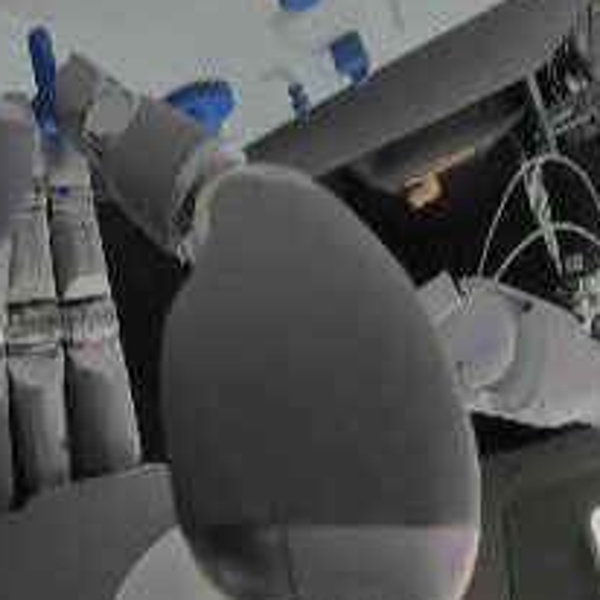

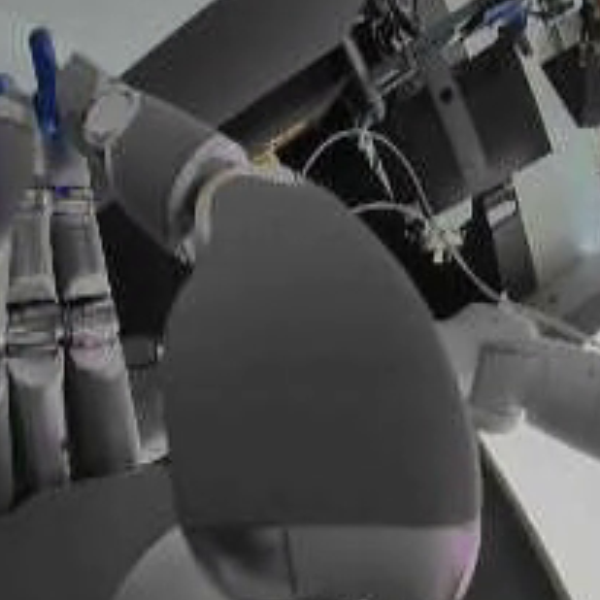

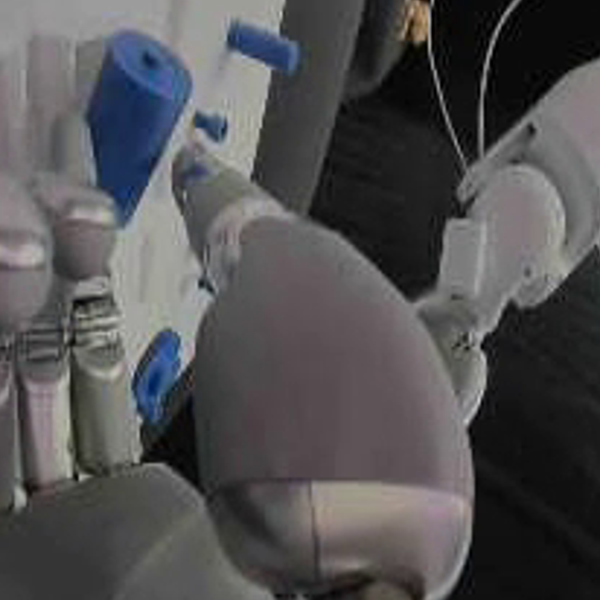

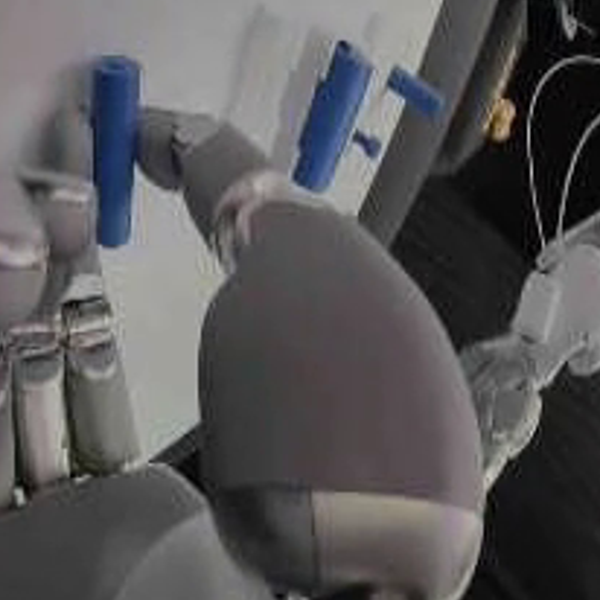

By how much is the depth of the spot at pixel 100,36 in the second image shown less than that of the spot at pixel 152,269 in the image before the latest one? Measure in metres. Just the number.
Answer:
0.071
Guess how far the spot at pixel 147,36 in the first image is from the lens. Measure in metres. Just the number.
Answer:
0.164
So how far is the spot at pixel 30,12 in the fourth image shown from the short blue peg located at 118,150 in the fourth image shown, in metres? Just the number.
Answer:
0.044
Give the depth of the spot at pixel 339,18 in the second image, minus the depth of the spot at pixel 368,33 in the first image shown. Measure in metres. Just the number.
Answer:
0.209
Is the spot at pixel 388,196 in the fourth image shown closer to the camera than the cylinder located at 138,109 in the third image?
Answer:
no
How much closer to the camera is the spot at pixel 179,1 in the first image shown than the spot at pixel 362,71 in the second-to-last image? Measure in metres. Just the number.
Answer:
1.194
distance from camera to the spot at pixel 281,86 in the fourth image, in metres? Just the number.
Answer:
0.183
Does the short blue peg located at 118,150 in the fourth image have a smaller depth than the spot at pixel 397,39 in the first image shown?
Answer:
yes
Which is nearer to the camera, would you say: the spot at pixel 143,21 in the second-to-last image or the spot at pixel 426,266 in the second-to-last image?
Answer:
spot at pixel 143,21 in the second-to-last image
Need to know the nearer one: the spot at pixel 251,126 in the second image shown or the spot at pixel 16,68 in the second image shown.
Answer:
spot at pixel 16,68 in the second image shown
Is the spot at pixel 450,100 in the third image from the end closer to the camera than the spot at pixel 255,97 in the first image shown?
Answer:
no
